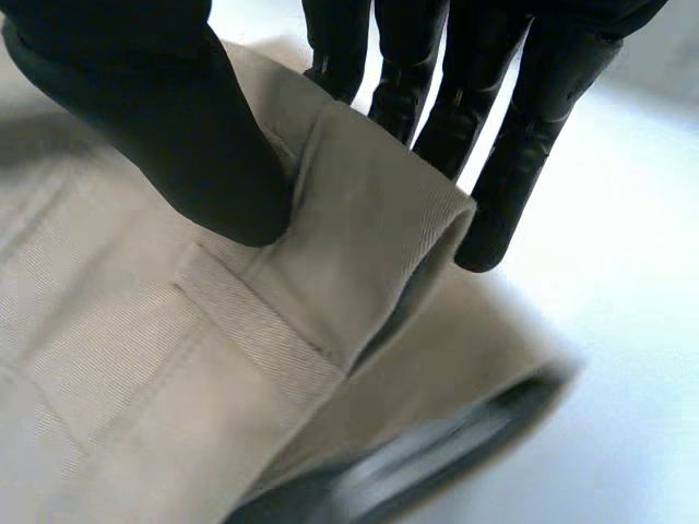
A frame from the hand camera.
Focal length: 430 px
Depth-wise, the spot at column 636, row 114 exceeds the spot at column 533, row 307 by 173 mm.
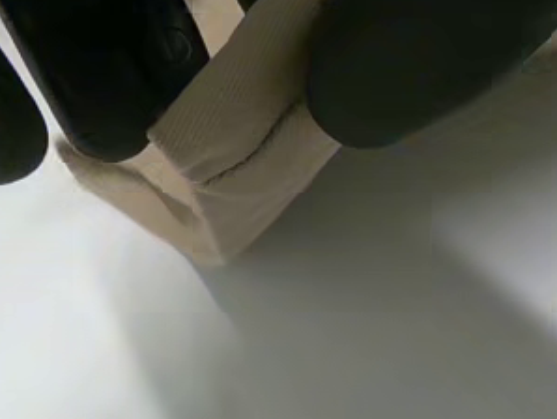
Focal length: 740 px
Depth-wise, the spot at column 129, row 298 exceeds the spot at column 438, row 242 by 51 mm.
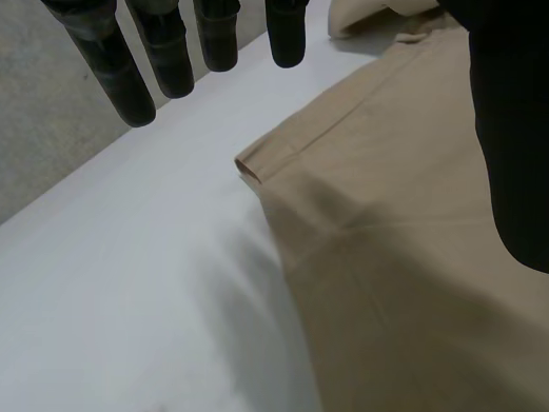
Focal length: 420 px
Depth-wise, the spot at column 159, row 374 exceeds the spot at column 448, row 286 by 57 mm.
